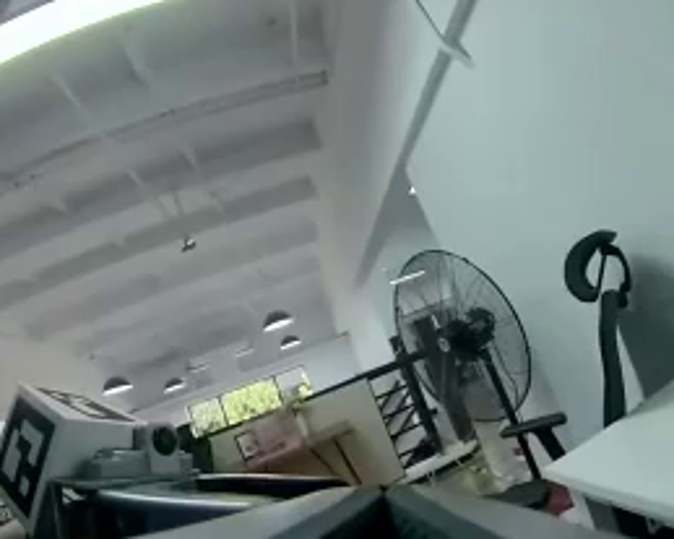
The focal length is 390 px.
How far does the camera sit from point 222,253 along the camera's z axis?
5.06m

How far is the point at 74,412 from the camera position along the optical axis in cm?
19.1

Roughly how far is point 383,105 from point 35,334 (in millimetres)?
5454

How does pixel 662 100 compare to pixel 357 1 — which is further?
pixel 357 1

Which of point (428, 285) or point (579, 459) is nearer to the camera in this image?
point (579, 459)

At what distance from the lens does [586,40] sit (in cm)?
83.5

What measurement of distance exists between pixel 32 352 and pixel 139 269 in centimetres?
221.0

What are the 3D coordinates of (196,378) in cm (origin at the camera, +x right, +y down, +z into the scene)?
(-209.4, 159.0, 561.5)

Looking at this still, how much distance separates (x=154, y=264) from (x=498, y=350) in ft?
14.63

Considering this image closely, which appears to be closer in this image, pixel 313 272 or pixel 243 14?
pixel 243 14

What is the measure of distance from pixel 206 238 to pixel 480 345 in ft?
13.23

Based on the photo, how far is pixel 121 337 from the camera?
527.7 cm

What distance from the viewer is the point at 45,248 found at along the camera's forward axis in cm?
395.4

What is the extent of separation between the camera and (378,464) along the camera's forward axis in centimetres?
271.3

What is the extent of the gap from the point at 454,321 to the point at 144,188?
327.9 cm

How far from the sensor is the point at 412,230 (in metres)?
2.97

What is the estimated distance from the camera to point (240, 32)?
2583 mm

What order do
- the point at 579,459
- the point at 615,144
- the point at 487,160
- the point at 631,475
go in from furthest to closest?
the point at 487,160, the point at 615,144, the point at 579,459, the point at 631,475

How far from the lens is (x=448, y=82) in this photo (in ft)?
5.17

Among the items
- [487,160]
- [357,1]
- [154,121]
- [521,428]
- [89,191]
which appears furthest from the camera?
[89,191]

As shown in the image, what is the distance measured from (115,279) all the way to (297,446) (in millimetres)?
3581

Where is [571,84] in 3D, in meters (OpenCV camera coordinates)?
(0.656, -0.541, 0.945)

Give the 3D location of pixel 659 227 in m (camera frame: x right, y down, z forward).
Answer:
(0.818, -0.114, 0.802)
